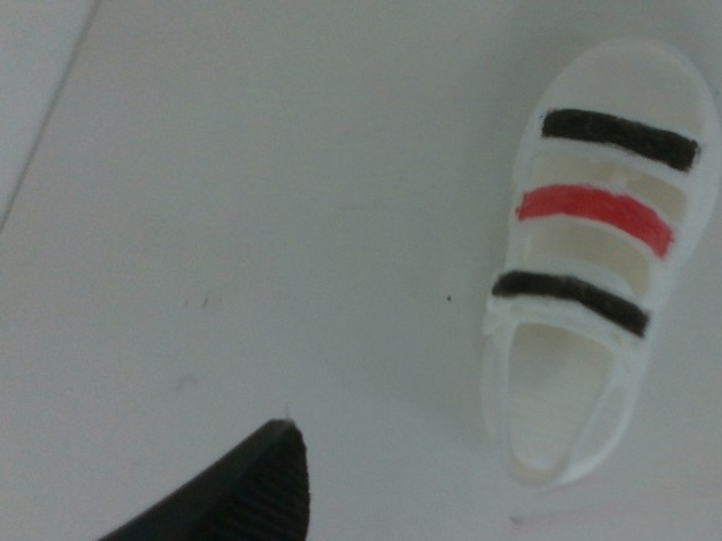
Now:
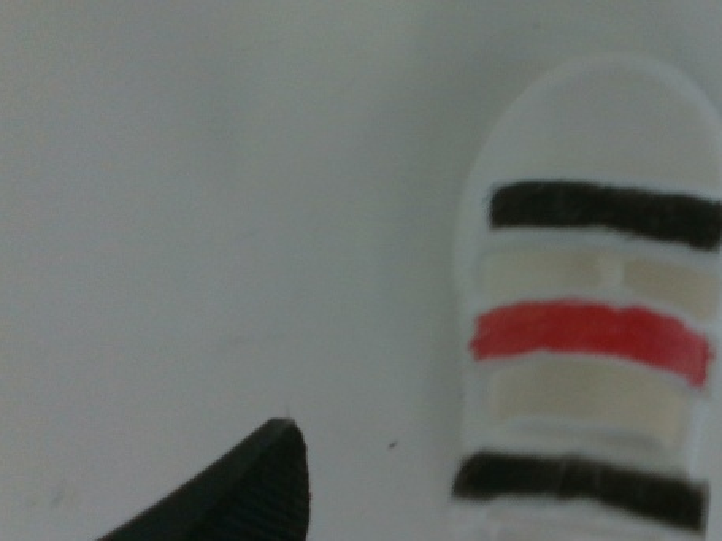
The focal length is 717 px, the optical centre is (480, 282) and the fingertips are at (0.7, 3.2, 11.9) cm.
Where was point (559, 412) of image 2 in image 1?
[566, 252]
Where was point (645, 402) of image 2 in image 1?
[623, 258]
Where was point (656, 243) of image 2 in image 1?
[647, 160]
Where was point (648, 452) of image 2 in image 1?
[618, 286]
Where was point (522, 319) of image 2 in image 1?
[552, 195]
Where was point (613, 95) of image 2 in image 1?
[638, 65]
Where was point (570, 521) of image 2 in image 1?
[562, 316]
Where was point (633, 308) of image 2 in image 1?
[625, 196]
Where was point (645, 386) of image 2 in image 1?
[624, 248]
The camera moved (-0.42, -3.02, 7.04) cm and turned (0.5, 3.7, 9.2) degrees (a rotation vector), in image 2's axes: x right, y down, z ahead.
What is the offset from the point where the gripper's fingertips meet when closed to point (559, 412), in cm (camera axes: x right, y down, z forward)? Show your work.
Same point in image 1: (566, 252)
Lens distortion: small
With the camera's turn undone = (566, 252) rotated by (-0.5, -3.7, -9.2) degrees = (514, 249)
Disparity in y = 249 - 412 = -163 px
Pixels from centre = 249 - 282 = -33 px
Depth = (focal length · move down - pixels from centre · move ahead) / disparity = (717 · (-3.02) - (-33) · 7.04) / (-163) = (-2165.34 - (-232.32)) / (-163) = -1933.02 / (-163) = 11.9 cm
Right of the camera = (x - centre x) · depth / focal length = (559 - 480) · 11.9 / 717 = 1.3 cm
Down from the camera = (y - centre y) · depth / focal length = (412 - 282) · 11.9 / 717 = 2.2 cm
From the fingertips = (right, down, depth) - fingertips = (1.3, 2.2, 11.9) - (0.7, 3.2, 11.9) = (0.6, -1.0, 0.0) cm
Is that point where the fingertips would close? yes
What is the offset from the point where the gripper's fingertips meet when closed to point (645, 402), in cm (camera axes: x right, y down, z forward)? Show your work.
Same point in image 1: (623, 258)
Lens distortion: small
With the camera's turn undone = (623, 258) rotated by (-0.5, -3.7, -9.2) degrees = (570, 246)
Disparity in y = 246 - 402 = -156 px
Pixels from centre = 246 - 282 = -36 px
Depth = (focal length · move down - pixels from centre · move ahead) / disparity = (717 · (-3.02) - (-36) · 7.04) / (-156) = (-2165.34 - (-253.44)) / (-156) = -1911.9 / (-156) = 12.3 cm
Right of the camera = (x - centre x) · depth / focal length = (645 - 480) · 12.3 / 717 = 2.8 cm
Down from the camera = (y - centre y) · depth / focal length = (402 - 282) · 12.3 / 717 = 2.1 cm
From the fingertips = (right, down, depth) - fingertips = (2.8, 2.1, 12.3) - (0.7, 3.2, 11.9) = (2.1, -1.1, 0.4) cm
Is that point where the fingertips would close? maybe
